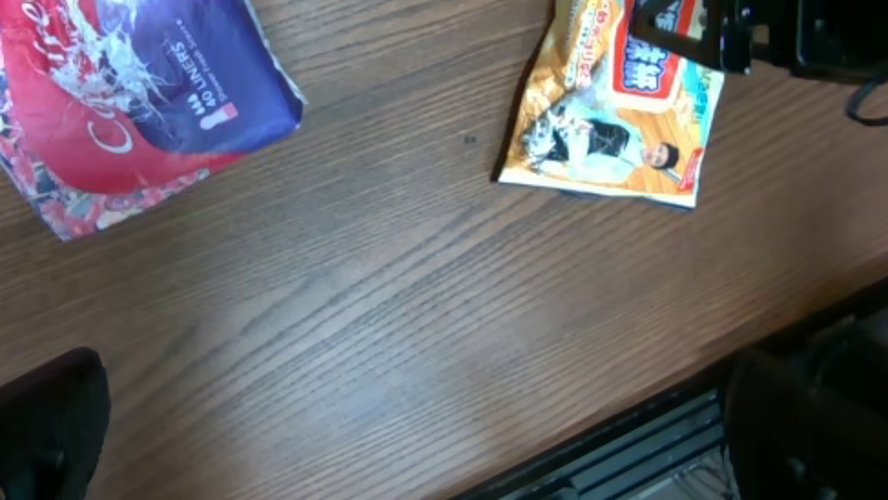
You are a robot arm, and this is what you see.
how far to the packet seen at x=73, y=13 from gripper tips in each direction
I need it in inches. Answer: About 5.1 inches to the left, 1.1 inches up and 6.4 inches forward.
